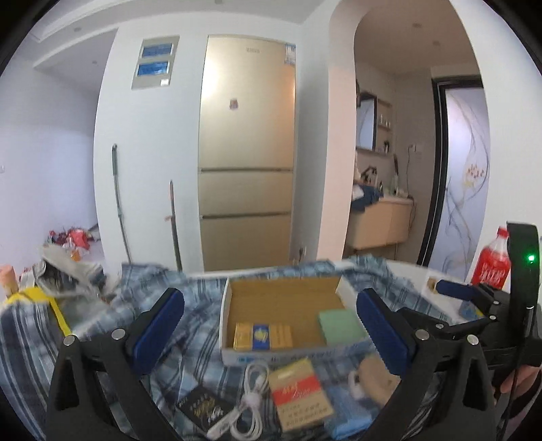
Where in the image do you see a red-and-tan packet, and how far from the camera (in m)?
(300,395), 0.175 m

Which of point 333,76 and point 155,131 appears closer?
point 333,76

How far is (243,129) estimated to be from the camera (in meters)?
0.99

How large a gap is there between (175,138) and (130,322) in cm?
143.5

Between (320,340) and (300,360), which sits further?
(320,340)

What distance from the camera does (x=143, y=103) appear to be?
1.15 m

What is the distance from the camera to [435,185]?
5.010 feet

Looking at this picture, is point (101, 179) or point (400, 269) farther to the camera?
point (101, 179)

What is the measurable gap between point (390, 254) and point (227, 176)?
2.07 m

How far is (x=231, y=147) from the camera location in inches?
39.62

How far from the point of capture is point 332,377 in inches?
8.92

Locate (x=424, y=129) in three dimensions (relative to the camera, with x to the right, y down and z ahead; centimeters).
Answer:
(156.3, -101.3, 151.2)

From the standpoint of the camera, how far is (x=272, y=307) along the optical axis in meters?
0.38

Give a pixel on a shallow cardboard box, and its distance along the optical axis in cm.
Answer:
(288, 299), 40.8 cm

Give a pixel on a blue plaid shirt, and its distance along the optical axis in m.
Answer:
[189,342], 0.274 m

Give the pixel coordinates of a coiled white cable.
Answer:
(247, 403)

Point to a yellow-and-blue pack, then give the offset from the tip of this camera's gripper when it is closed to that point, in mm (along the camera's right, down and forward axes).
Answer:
(262, 336), offset (-13, 126, 153)

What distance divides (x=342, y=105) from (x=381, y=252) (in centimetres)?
178.5

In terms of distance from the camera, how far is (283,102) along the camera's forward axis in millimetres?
1005

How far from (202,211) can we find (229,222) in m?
0.16

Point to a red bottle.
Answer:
(492, 263)

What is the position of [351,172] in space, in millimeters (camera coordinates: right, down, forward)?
(566, -391, 1345)

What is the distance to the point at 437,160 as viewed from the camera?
1456 mm
